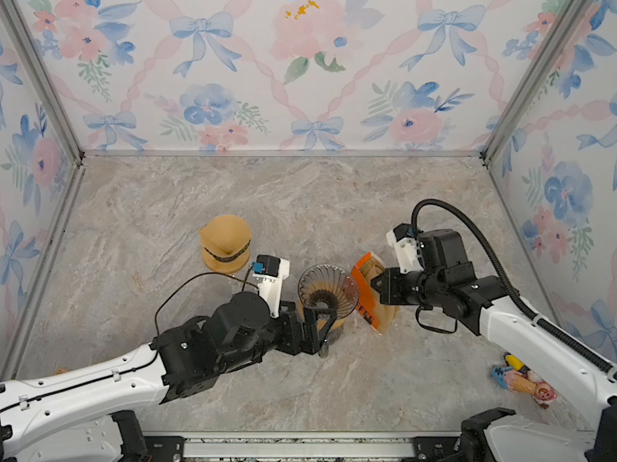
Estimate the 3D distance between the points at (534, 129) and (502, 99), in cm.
11.1
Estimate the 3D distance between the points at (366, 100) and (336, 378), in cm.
70.4
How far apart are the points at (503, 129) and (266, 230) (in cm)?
72.8
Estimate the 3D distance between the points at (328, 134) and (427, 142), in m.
0.295
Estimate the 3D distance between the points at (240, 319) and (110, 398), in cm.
17.2
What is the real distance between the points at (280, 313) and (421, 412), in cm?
39.1
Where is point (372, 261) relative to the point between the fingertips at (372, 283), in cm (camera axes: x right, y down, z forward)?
1.1, -3.8, 3.7
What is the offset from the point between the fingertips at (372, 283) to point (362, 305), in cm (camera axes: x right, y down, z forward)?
-0.9, 5.5, 4.3
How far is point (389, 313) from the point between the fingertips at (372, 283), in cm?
7.7
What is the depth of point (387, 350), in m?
0.885
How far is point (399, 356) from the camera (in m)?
0.881
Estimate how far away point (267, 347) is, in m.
0.632
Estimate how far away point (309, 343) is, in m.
0.639
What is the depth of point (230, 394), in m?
0.830
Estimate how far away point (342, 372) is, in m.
0.861
